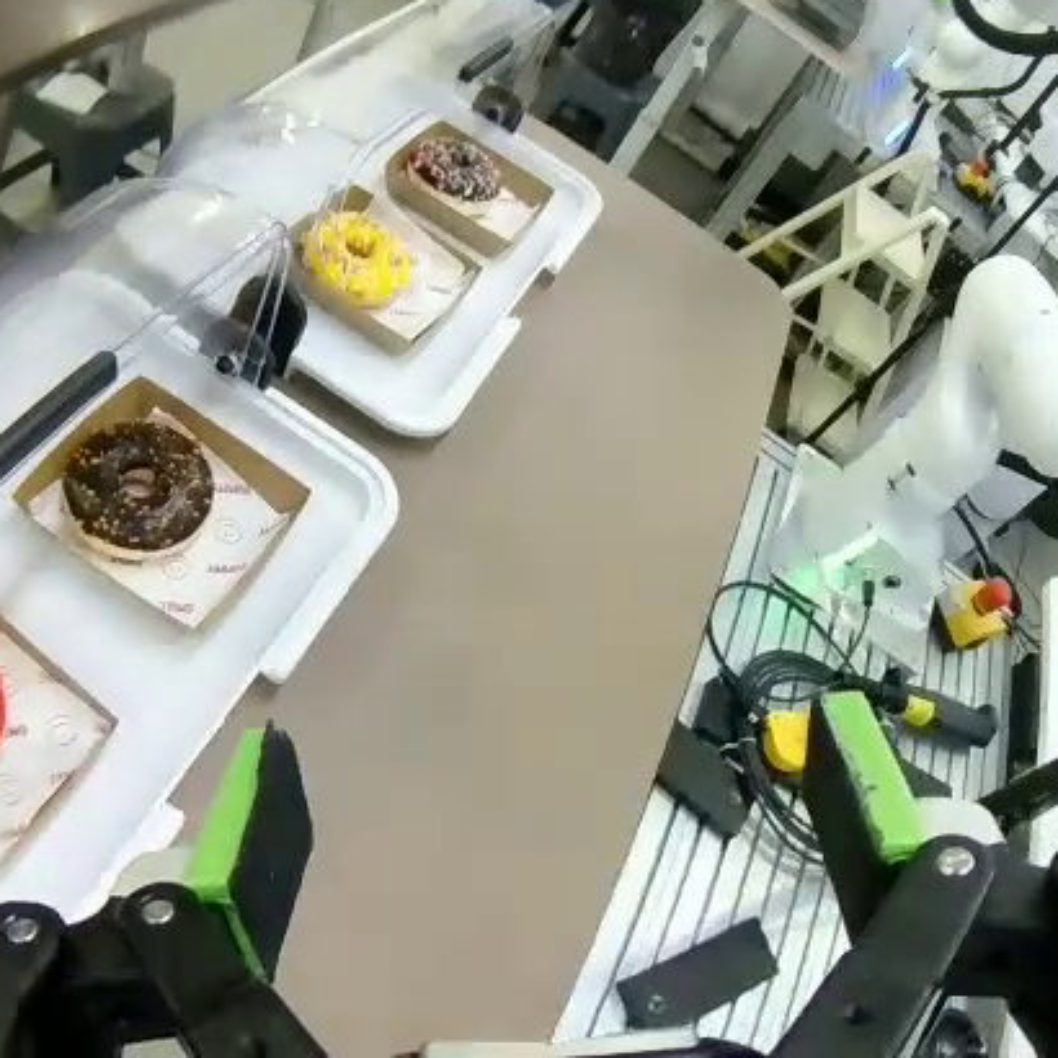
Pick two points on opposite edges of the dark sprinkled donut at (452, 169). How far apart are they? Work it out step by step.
Actual size ≈ 9.3 cm
Edge pixels: (416, 142), (496, 195)
Size in pixels = √((496 − 416)² + (195 − 142)²) = 96 px
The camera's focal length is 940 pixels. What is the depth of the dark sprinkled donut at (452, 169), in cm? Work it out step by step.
Distance from the camera = focal length × actual size ÷ size in pixels = 940 × 9.3 ÷ 96 = 91.1 cm
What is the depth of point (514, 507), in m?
0.702
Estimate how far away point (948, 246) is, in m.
2.018
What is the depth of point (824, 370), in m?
2.287
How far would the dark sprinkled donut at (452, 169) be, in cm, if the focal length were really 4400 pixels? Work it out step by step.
Distance from the camera = focal length × actual size ÷ size in pixels = 4400 × 9.3 ÷ 96 = 426.2 cm
